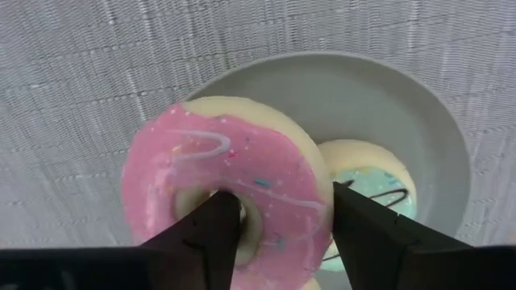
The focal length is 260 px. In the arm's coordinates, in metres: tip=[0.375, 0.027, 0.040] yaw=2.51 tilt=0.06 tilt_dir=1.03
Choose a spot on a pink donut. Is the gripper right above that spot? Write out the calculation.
Pink donut: at (230, 173)
Going straight down, the gripper lands at: (283, 190)
Gap right in the image ~ -0.020 m
Gap up in the image ~ 0.020 m
Image right, in the arm's axes = (cos(yaw), sin(yaw)) = (cos(2.51), sin(2.51)) = (-0.807, 0.590)
Image up, in the arm's axes = (-sin(yaw), cos(yaw)) = (-0.590, -0.807)
Move = gap right * image right + gap up * image up = -0.020 * (-0.807, 0.590) + 0.020 * (-0.590, -0.807) = (0.004, -0.028) m
New position = tip + move = (0.375, 0.027) + (0.004, -0.028) = (0.379, -0.001) m
Distance to move = sqrt(0.004**2 + (-0.028)**2) = 0.028 m
Lined up (within 0.02 m)? 0.028 >= 0.02, so no
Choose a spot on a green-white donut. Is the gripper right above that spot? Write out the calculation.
Green-white donut: at (371, 189)
Going straight down, the gripper lands at: (283, 190)
Gap right in the image ~ 0.045 m
Gap up in the image ~ -0.011 m
Image right, in the arm's axes = (cos(yaw), sin(yaw)) = (cos(2.51), sin(2.51)) = (-0.807, 0.590)
Image up, in the arm's axes = (-sin(yaw), cos(yaw)) = (-0.590, -0.807)
Move = gap right * image right + gap up * image up = 0.045 * (-0.807, 0.590) + (-0.011) * (-0.590, -0.807) = (-0.030, 0.035) m
New position = tip + move = (0.375, 0.027) + (-0.030, 0.035) = (0.345, 0.062) m
Distance to move = sqrt((-0.030)**2 + 0.035**2) = 0.046 m
Lined up (within 0.02 m)? 0.046 >= 0.02, so no
